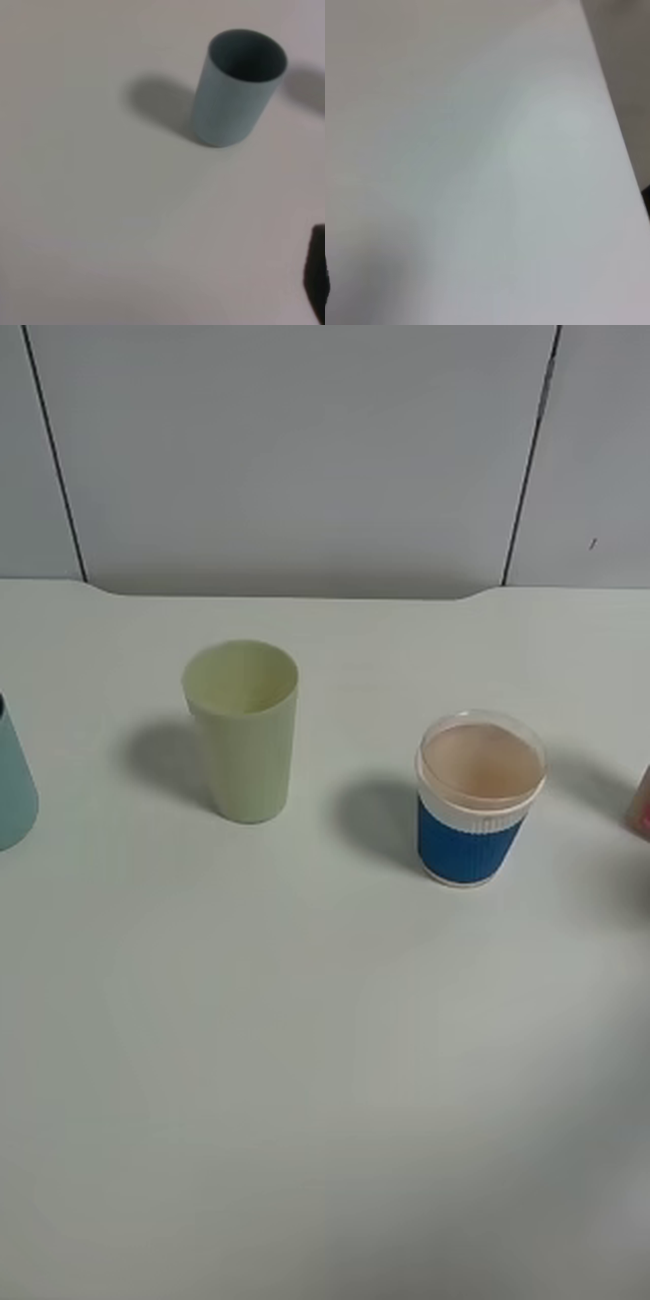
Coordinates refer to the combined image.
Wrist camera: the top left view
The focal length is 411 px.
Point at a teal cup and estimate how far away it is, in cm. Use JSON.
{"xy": [238, 86], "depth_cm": 32.0}
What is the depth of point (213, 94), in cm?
34.0
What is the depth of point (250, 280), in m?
0.30
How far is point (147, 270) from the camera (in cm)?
30.5
